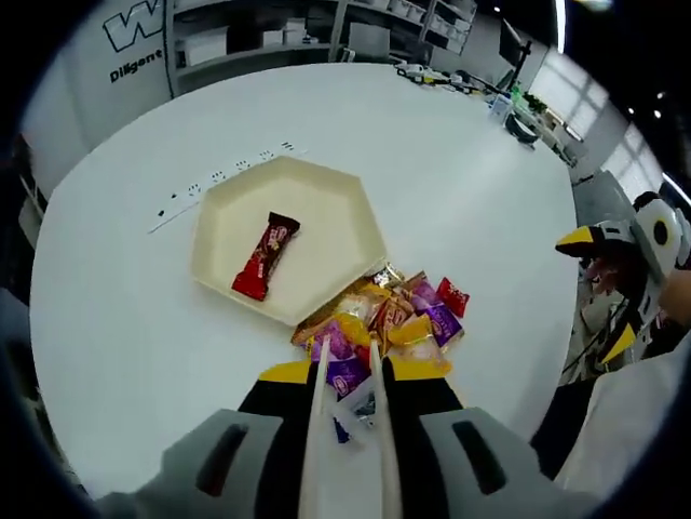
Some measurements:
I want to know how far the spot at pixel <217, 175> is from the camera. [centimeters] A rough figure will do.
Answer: 28 centimeters
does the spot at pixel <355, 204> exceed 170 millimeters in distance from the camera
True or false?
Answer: True
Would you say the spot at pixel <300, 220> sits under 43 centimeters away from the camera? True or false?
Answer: True
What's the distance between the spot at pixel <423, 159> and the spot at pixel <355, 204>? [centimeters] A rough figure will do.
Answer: 22 centimeters
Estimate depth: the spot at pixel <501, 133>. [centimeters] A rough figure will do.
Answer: 67 centimeters
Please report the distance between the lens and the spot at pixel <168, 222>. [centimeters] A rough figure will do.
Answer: 23 centimeters
